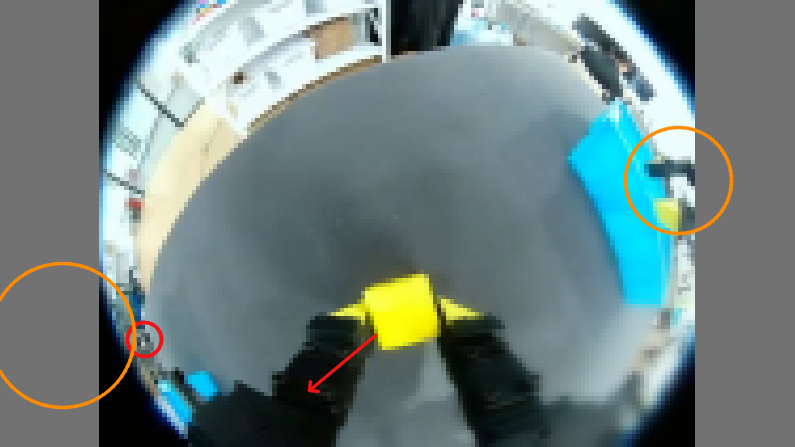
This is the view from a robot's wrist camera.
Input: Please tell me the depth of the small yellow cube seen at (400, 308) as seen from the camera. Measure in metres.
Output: 0.09 m
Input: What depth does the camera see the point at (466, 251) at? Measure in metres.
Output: 0.12 m
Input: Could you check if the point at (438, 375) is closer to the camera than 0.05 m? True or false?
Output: false
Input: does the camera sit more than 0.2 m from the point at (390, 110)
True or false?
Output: false
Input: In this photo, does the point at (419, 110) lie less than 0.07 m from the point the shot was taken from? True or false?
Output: false
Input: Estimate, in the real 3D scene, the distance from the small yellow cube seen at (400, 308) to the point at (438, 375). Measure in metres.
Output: 0.06 m
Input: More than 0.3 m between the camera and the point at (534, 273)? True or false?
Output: false
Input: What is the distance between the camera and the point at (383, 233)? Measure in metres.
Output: 0.12 m
